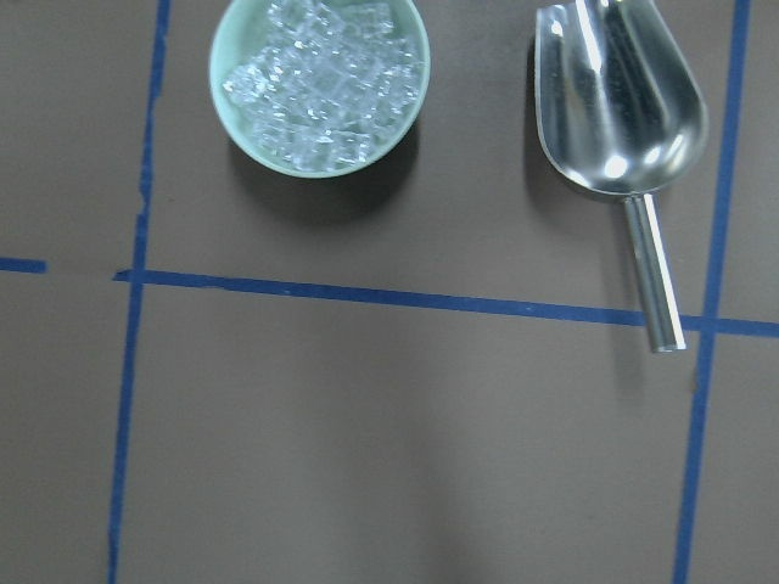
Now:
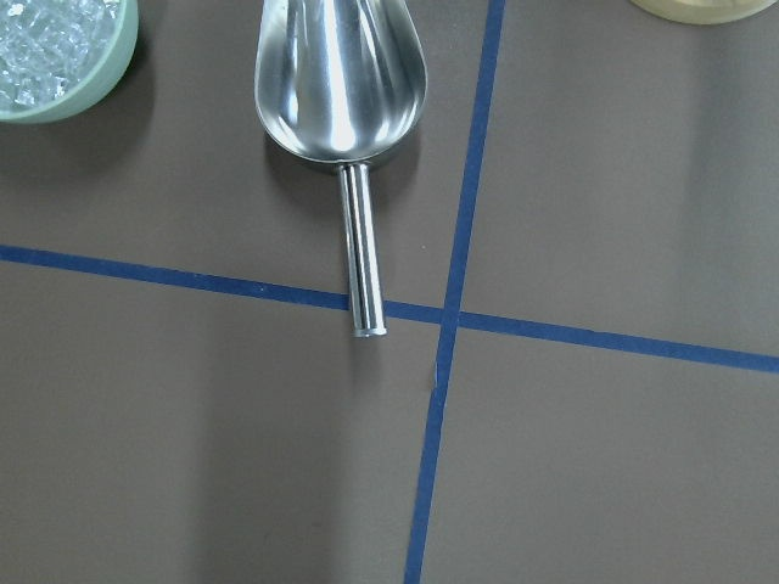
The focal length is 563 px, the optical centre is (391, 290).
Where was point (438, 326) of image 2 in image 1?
[698, 333]
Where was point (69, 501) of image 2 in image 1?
[367, 505]
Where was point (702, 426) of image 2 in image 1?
out of view
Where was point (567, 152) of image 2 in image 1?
out of view
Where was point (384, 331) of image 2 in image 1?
[684, 346]
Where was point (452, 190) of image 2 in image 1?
[705, 206]
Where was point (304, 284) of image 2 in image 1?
[568, 301]
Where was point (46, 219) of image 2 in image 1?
[328, 256]
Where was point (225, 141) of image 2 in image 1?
[486, 175]
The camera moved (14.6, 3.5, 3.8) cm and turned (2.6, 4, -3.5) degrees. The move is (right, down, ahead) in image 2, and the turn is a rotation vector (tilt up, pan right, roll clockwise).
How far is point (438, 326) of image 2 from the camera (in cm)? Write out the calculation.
Same point in image 1: (698, 333)
Lens distortion: small
Corrected for the turn = (698, 333) rotated by (-2.6, -4, 3.5) degrees = (646, 374)
Parallax in x = 646 - 438 = 208 px
Pixels from centre = 646 - 391 = 255 px
Depth = (focal length · move right - pixels from centre · move ahead) / parallax = (563 · 14.6 - 255 · 3.8) / 208 = (8219.8 - 969) / 208 = 7250.8 / 208 = 34.9 cm
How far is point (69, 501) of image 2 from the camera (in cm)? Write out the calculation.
Same point in image 1: (367, 505)
Lens distortion: small
Corrected for the turn = (367, 505) rotated by (-2.6, -4, 3.5) degrees = (312, 533)
Parallax in x = 312 - 69 = 243 px
Pixels from centre = 312 - 391 = -79 px
Depth = (focal length · move right - pixels from centre · move ahead) / parallax = (563 · 14.6 - (-79) · 3.8) / 243 = (8219.8 - (-300.2)) / 243 = 8520 / 243 = 35.1 cm
